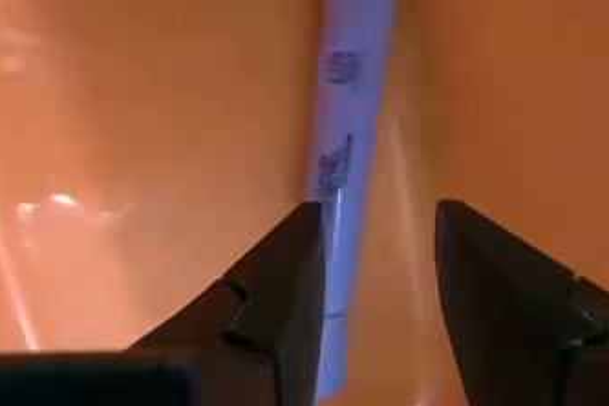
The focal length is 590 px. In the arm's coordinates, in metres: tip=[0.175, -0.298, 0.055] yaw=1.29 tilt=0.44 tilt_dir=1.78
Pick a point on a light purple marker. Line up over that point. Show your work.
Light purple marker: pixel (342, 141)
Spot straight below the gripper: (282, 157)
Error right in the image ≈ 0.012 m
Error up in the image ≈ 0.006 m
Image right, in the arm's axes = (cos(yaw), sin(yaw)) = (cos(1.29), sin(1.29)) = (0.277, 0.961)
Image up, in the arm's axes = (-sin(yaw), cos(yaw)) = (-0.961, 0.277)
Move = error right · image right + error up · image up = 0.012 · (0.277, 0.961) + 0.006 · (-0.961, 0.277) = (-0.002, 0.013) m
New position = tip + move = (0.175, -0.298) + (-0.002, 0.013) = (0.173, -0.285) m
Length of the move = √((-0.002)² + 0.013²) = 0.013 m
Lined up before moving (within 0.02 m)? 0.013 < 0.02, so yes
